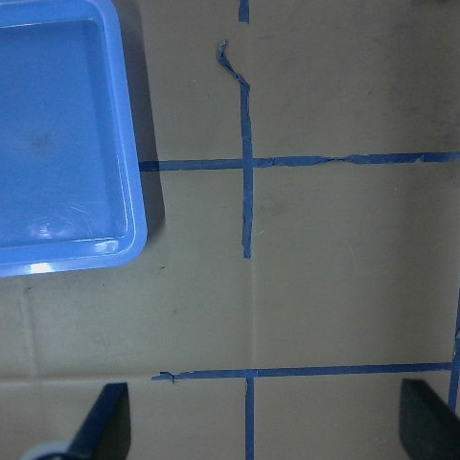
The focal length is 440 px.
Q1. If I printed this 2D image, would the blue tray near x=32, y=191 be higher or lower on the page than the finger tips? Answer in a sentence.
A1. In the 2D image, the blue tray near x=32, y=191 appears higher than the finger tips.

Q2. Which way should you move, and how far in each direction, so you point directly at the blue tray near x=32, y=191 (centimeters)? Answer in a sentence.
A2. The alignment correction needed for the blue tray in the gripper's own frame is 21.8cm to the left and 7.0cm up.

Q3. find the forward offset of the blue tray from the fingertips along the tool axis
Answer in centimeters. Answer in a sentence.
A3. To be level with the blue tray, the gripper must still advance 30.9cm.

